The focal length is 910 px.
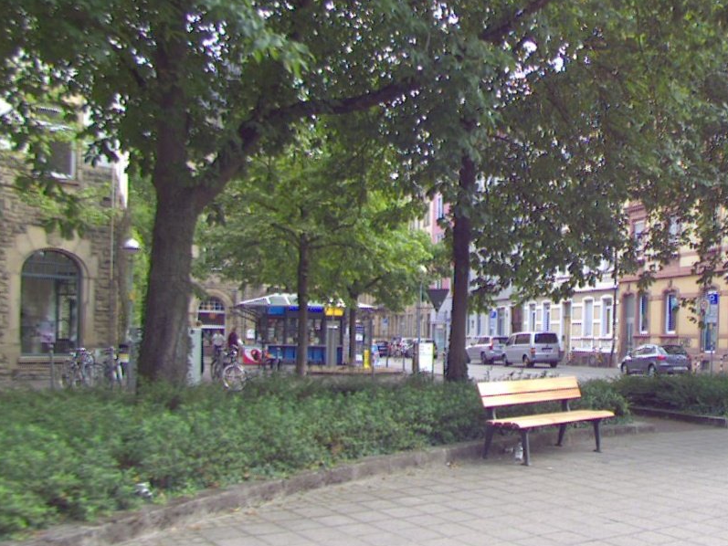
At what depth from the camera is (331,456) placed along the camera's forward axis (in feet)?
26.6

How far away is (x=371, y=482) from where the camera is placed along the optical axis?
792cm

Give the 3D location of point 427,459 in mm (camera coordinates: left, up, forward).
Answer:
(-653, -1801, 8996)

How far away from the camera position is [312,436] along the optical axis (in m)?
7.93

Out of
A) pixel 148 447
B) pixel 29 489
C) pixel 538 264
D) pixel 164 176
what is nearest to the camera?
pixel 29 489

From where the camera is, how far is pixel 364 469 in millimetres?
8135

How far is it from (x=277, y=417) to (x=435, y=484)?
1494 mm

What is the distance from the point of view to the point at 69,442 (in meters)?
6.55

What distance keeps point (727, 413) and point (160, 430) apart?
992 centimetres

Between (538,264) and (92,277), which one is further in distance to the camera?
(92,277)

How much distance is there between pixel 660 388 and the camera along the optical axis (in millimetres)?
15748

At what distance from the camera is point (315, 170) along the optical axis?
16415 millimetres

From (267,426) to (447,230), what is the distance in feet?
27.9

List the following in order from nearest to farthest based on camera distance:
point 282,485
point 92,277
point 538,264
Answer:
point 282,485, point 538,264, point 92,277

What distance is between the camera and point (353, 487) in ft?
25.1

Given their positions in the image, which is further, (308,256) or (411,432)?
(308,256)

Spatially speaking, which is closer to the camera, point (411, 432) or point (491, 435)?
point (411, 432)

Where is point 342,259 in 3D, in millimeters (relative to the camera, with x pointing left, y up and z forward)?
(627, 386, 28436)

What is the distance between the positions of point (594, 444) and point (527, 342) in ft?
129

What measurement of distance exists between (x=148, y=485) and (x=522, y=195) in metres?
10.8

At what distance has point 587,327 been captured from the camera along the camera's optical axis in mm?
52069

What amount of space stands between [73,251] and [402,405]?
1867 cm

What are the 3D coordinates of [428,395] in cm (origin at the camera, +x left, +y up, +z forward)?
(-71, -127, 971)
